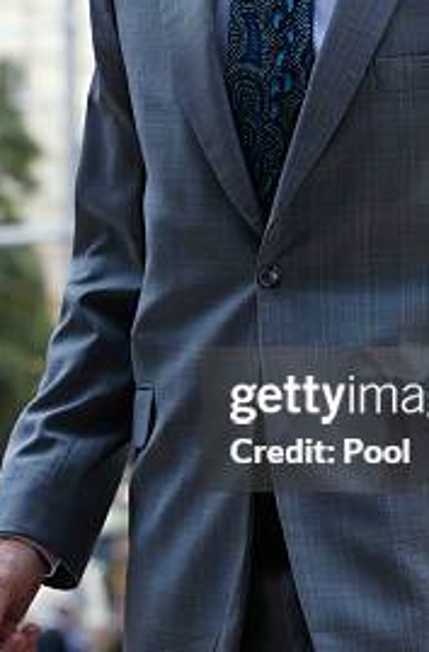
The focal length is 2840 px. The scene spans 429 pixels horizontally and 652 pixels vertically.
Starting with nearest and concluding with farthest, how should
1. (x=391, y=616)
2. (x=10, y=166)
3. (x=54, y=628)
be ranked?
1. (x=391, y=616)
2. (x=54, y=628)
3. (x=10, y=166)

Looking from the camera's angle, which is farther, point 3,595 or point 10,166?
point 10,166

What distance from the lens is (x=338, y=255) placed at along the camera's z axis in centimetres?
209

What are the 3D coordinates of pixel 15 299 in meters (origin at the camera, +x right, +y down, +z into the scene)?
(-2.99, -0.40, 42.94)

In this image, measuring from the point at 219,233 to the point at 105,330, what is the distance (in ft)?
0.59

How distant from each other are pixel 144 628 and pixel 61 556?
0.43 feet

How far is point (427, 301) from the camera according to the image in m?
2.07

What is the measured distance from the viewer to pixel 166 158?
7.24 feet

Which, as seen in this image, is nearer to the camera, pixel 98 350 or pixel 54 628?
pixel 98 350

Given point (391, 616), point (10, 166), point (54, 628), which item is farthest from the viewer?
point (10, 166)

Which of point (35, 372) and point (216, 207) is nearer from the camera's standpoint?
point (216, 207)

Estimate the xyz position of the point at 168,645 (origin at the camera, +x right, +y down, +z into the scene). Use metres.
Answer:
(-0.03, 0.24, 2.14)

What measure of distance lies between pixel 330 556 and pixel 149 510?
18 cm

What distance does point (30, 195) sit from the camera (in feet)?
137

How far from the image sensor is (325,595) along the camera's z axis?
2.06 metres

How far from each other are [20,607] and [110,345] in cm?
22

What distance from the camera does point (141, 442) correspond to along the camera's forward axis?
222 cm

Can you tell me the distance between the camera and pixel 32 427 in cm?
228

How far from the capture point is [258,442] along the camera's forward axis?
7.00ft

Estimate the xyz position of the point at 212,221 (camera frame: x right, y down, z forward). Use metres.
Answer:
(0.00, -0.08, 2.17)

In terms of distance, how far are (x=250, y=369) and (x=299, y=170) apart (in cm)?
16

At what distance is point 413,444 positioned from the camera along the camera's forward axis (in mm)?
2101

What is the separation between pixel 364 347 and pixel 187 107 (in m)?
0.24
